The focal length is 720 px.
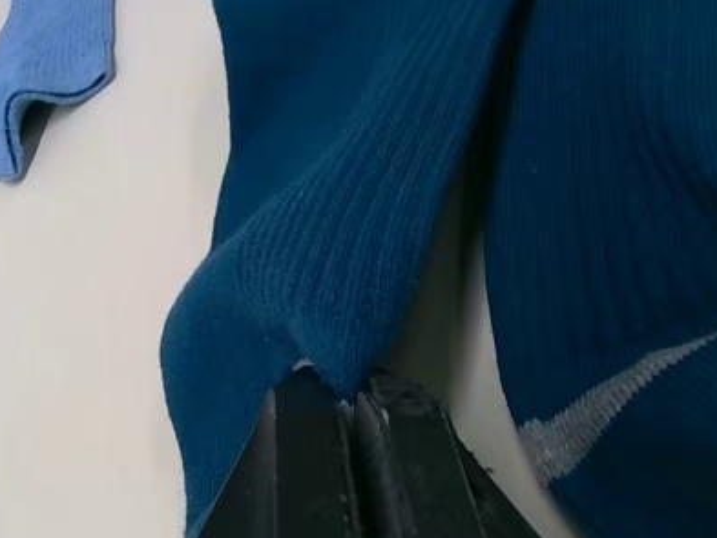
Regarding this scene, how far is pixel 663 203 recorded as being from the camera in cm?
10.7

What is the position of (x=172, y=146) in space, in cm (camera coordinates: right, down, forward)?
(-5.3, -3.5, 20.3)

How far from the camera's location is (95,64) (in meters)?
0.250

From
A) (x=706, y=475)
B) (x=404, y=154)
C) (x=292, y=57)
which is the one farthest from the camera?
(x=292, y=57)

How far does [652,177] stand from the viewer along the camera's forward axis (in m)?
0.109

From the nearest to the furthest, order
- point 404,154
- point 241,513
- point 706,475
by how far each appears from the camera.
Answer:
point 241,513
point 706,475
point 404,154

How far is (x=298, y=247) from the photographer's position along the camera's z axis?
103 mm

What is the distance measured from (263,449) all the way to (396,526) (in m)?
0.016

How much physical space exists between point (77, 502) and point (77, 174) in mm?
115

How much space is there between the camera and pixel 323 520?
0.207ft

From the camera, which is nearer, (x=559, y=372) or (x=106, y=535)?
(x=559, y=372)

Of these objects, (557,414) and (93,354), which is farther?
(93,354)

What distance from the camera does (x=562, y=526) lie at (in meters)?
0.099

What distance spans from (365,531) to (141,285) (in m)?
0.124

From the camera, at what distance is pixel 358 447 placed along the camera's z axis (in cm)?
7.9

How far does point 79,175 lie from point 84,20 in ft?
0.271

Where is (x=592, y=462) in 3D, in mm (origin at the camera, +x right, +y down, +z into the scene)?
(31, 26, 98)

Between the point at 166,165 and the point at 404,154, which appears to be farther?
the point at 166,165

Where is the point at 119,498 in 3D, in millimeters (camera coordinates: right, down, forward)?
(-51, 49, 146)

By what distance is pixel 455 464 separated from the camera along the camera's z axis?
71 millimetres

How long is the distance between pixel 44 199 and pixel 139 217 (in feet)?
0.189

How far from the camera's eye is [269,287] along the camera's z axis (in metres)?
0.101
